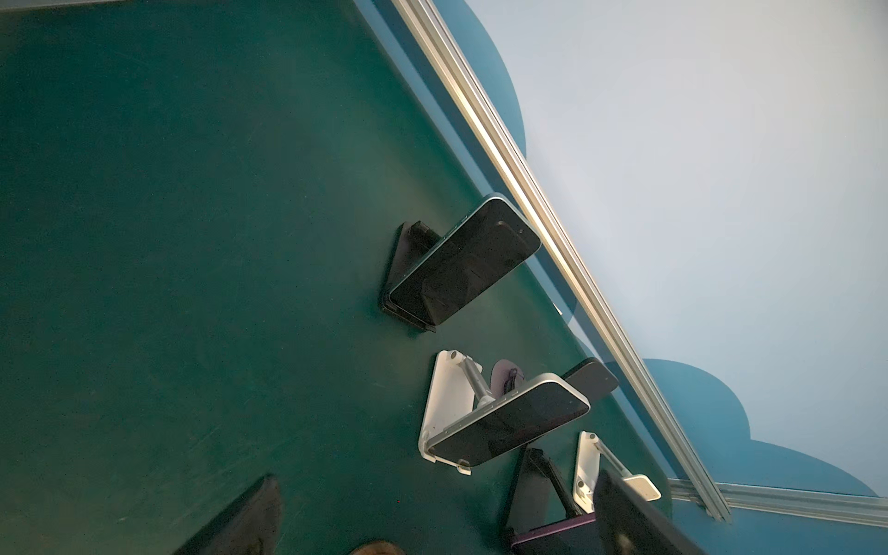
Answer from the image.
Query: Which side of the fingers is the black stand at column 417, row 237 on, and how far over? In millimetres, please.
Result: 21 left
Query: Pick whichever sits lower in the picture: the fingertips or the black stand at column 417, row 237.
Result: the fingertips
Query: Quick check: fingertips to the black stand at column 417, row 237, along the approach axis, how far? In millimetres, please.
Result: 306
